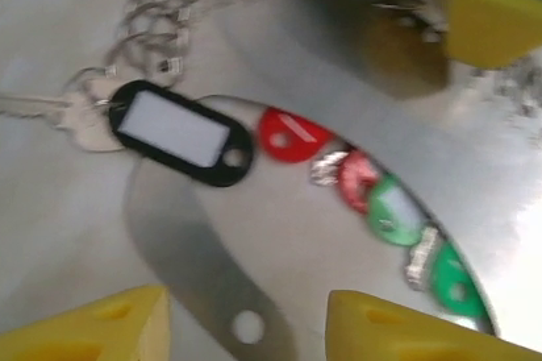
If the image were mirrored left to right before planning, on which side, right or left, would the black-tagged key at (182, 135) appear?
Answer:
Right.
Measuring distance in pixels from the image's bottom edge, which of the red tags at (294, 135) or the green tags at (399, 214) is closer?
Answer:
The green tags.
With the origin at the green tags at (399, 214) and x increasing to the left in the image, is the red tags at (294, 135)'s x coordinate positive or negative?
Answer:
Positive.
In a 180-degree rotated copy of this photo, is the gripper to the left of the green tags at (399, 214)?
Answer:
No.
